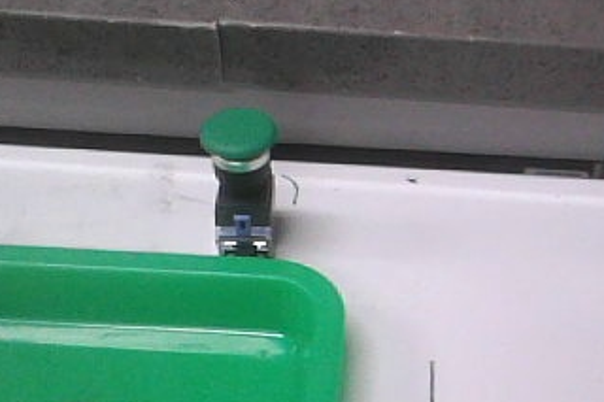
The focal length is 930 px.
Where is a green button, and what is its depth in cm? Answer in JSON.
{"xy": [238, 134], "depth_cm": 45.4}
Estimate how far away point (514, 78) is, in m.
0.51
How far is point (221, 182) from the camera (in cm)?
46.5
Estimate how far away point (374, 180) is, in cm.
55.0
